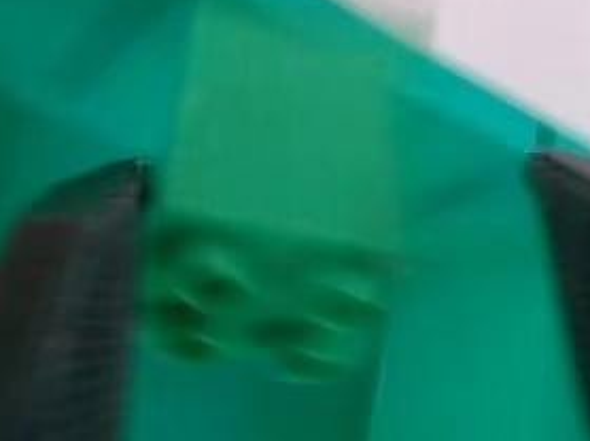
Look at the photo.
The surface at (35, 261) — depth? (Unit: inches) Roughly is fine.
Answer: Approximately 3 in.
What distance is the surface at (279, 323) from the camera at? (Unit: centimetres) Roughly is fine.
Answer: Approximately 11 cm.
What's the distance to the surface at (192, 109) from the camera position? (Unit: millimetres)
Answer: Approximately 108 mm.
